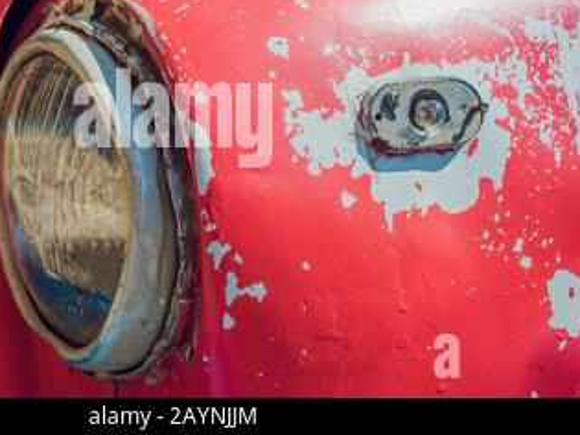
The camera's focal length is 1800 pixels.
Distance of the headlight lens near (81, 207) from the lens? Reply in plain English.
In this image, the depth of the headlight lens near (81, 207) is roughly 0.99 metres.

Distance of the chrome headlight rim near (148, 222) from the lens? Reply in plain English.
In this image, the depth of the chrome headlight rim near (148, 222) is roughly 0.93 metres.

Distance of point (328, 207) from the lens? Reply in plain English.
In this image, the depth of point (328, 207) is roughly 0.92 metres.

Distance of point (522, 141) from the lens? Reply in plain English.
In this image, the depth of point (522, 141) is roughly 0.94 metres.

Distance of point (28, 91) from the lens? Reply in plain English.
In this image, the depth of point (28, 91) is roughly 1.03 metres.

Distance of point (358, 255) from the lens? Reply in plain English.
In this image, the depth of point (358, 255) is roughly 0.92 metres.

